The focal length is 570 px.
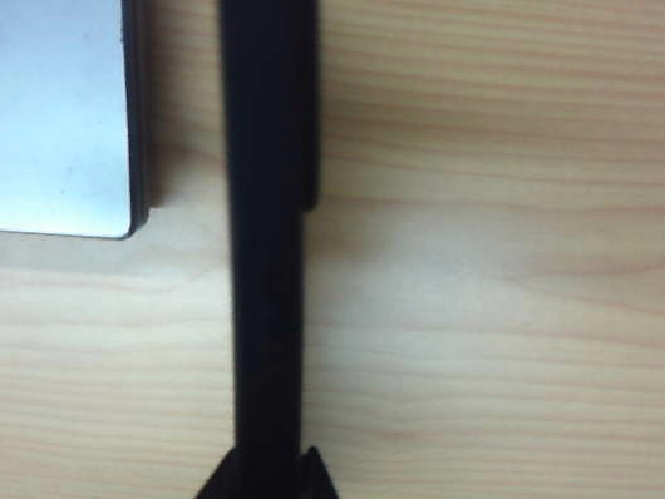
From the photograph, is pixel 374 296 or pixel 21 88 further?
pixel 374 296

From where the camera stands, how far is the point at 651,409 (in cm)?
18.0

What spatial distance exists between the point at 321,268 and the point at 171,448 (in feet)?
0.255

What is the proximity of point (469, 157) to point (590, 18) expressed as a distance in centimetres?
4.5

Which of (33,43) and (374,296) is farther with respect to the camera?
(374,296)

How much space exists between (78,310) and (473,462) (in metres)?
0.132

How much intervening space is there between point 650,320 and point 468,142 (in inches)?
3.06

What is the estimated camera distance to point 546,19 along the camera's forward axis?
148mm

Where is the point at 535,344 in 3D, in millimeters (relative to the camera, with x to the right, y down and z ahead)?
(61, 29, 173)

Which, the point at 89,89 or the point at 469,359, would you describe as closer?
the point at 89,89

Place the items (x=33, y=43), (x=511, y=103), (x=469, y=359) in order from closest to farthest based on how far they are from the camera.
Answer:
1. (x=33, y=43)
2. (x=511, y=103)
3. (x=469, y=359)

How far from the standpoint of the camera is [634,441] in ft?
0.603

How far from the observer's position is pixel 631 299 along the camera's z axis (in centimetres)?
16.9

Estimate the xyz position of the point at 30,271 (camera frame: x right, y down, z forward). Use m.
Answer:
(-0.088, 0.006, 0.166)

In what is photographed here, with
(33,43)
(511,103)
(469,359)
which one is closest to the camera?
(33,43)

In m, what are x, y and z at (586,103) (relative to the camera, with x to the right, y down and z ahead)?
(0.068, -0.039, 0.154)

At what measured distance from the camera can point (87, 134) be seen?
13.5 cm

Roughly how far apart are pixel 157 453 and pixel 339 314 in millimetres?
76

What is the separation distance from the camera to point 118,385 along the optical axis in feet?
0.581

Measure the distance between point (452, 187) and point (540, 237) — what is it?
0.097ft

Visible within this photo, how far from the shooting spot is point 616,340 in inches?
6.81

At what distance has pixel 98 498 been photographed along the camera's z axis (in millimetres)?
190

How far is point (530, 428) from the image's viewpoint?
0.182m
